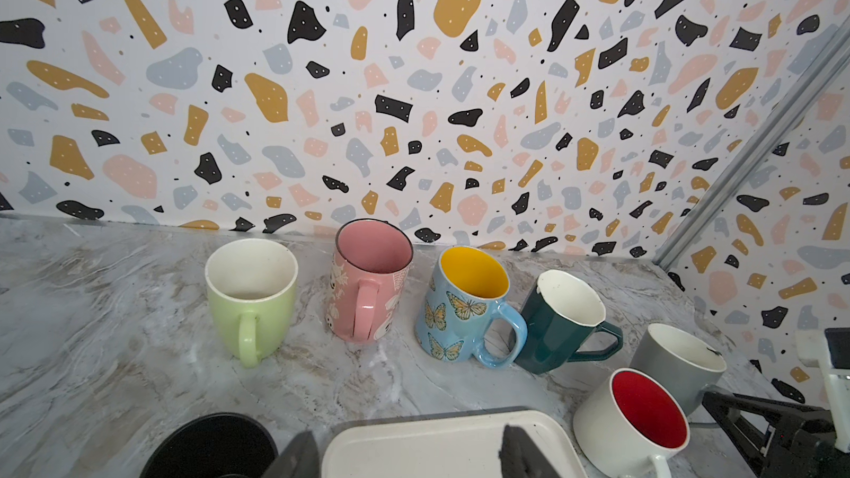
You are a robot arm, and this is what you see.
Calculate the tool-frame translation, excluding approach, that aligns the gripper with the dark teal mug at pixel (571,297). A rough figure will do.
21 cm right; 17 cm down
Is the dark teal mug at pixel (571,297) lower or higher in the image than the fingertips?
higher
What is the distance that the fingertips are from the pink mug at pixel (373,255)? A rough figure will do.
34 cm
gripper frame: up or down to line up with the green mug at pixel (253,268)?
down
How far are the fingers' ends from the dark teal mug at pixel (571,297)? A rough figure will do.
42 cm
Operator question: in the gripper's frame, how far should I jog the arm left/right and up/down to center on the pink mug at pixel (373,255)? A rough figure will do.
4 cm left; 11 cm down
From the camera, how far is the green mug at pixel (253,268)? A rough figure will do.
38 cm
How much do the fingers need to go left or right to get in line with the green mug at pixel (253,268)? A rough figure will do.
16 cm left
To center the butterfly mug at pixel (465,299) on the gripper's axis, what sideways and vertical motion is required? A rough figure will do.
6 cm right; 13 cm down
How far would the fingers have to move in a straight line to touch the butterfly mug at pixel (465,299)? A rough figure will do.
29 cm
